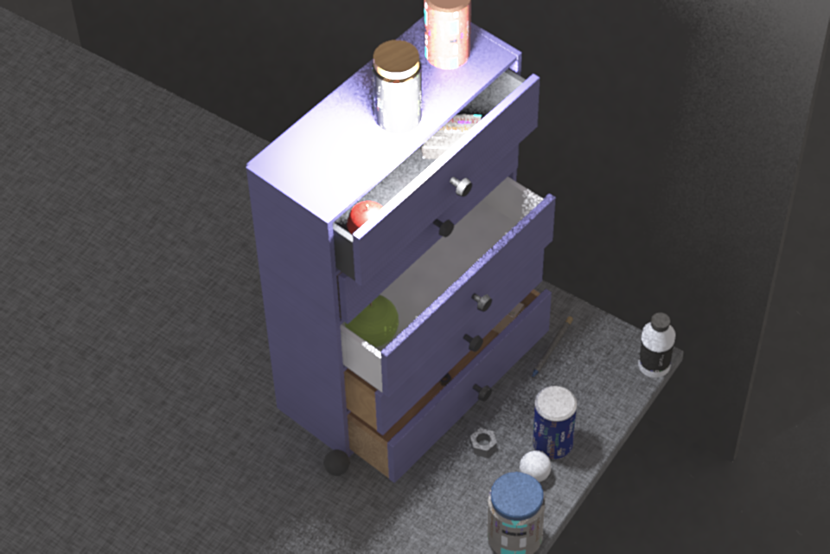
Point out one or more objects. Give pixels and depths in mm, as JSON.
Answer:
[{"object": "nut", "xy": [486, 436], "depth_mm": 3145}]

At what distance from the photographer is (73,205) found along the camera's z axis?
3468 millimetres

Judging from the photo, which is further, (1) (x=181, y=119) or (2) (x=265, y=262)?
(1) (x=181, y=119)

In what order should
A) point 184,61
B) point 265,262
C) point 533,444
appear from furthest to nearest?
point 184,61 → point 533,444 → point 265,262

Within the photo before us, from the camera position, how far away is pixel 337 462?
3.085 metres

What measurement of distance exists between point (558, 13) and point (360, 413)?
85.3cm

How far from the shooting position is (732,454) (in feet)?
13.342

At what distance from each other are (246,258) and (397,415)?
52.6 cm

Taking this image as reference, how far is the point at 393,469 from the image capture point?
306.2 centimetres

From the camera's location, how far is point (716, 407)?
398.1cm

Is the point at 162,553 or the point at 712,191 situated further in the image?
the point at 712,191

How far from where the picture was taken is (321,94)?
4021 mm

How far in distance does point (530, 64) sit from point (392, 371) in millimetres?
902

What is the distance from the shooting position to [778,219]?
3.455 m

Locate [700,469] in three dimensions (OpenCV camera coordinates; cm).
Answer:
(60.3, 40.6, 408.1)

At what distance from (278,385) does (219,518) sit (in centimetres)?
23.4

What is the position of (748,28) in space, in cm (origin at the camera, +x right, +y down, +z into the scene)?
(54.6, -40.6, 316.7)

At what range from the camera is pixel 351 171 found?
8.881 ft
